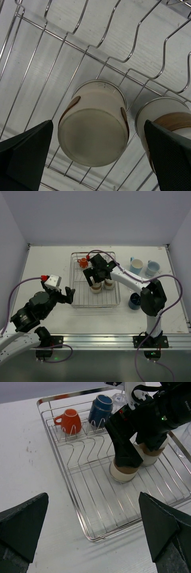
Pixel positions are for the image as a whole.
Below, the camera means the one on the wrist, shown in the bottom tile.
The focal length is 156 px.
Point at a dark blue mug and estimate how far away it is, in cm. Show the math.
Pixel: (101, 408)
Opposite edges: (95, 427), (105, 395)
Apparent size = sqrt((105 - 95)^2 + (427 - 395)^2) = 34 px
Actual size: about 9.9 cm
Depth = focal length * actual size / apparent size = 156 * 9.9 / 34 = 45.4 cm
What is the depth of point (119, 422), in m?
0.261
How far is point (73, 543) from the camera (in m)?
0.366
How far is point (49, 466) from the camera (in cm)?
45.1
